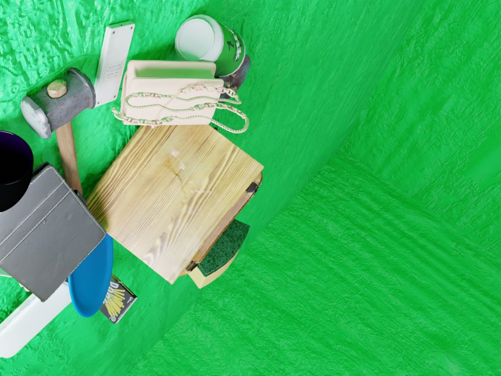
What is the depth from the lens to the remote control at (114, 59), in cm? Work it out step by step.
Opposite edges: (121, 22), (103, 104)
Actual span parallel to the image plane ≈ 12.5 cm
Span in pixels = sqrt((121 - 103)^2 + (104 - 22)^2) = 84 px
Focal length ≈ 480 px
Distance = focal length * actual span / span in pixels = 480 * 12.5 / 84 = 71.4 cm
